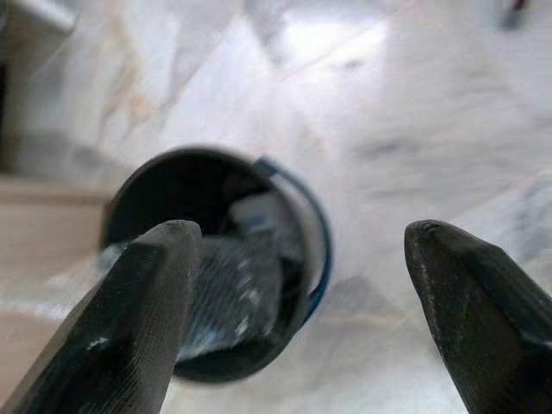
From the camera's viewpoint, is the surface at (25,59) closer in than the surface at (255,58)? Write 1 for yes and 0 for no.
=> 0
Is the surface at (429,122) more remote from the camera than the surface at (44,50)? Write 1 for yes and 0 for no.
=> 0
If you measured from the camera, would the surface at (484,381) or the surface at (103,64) be closer?
=> the surface at (484,381)
Quick one: depth of the surface at (153,28) (centimeters)?
=> 79.1cm
